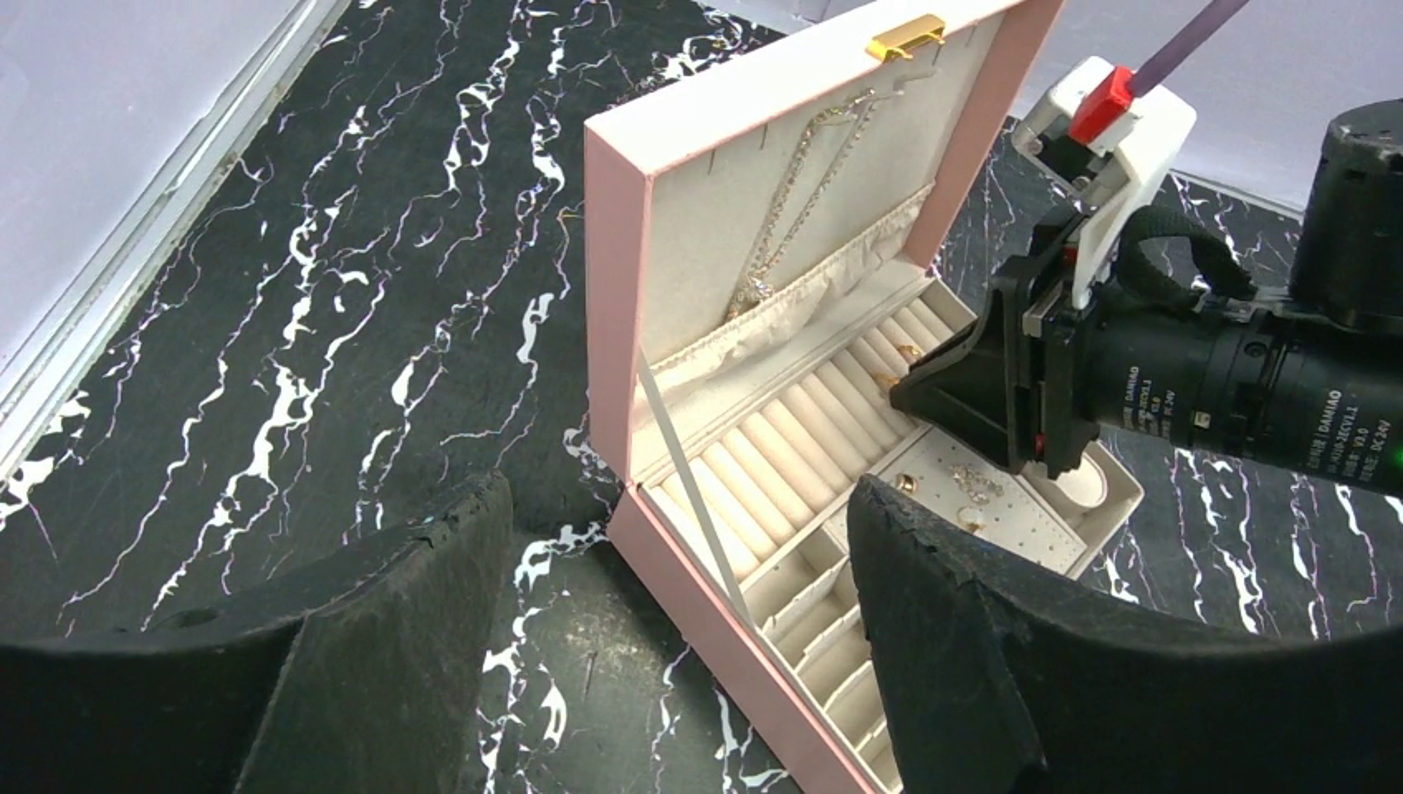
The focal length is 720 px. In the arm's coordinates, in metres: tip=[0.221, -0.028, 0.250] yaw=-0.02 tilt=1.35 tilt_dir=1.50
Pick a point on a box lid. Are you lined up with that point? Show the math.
Box lid: at (821, 141)
Going straight down, the gripper lands at: (575, 648)
Gap right in the picture ≈ 0.065 m
Gap up in the picture ≈ 0.160 m
Picture right, in the arm's axes = (cos(yaw), sin(yaw)) = (cos(-0.02), sin(-0.02)) = (1.000, -0.020)
Picture up, in the arm's axes = (-sin(yaw), cos(yaw)) = (0.020, 1.000)
Move = gap right × picture right + gap up × picture up = 0.065 × (1.000, -0.020) + 0.160 × (0.020, 1.000) = (0.068, 0.159) m
Goal = tip + move = (0.221, -0.028) + (0.068, 0.159) = (0.289, 0.131) m
Distance to move = √(0.068² + 0.159²) = 0.173 m
Lined up (within 0.02 m)? 0.173 ≥ 0.02, so no
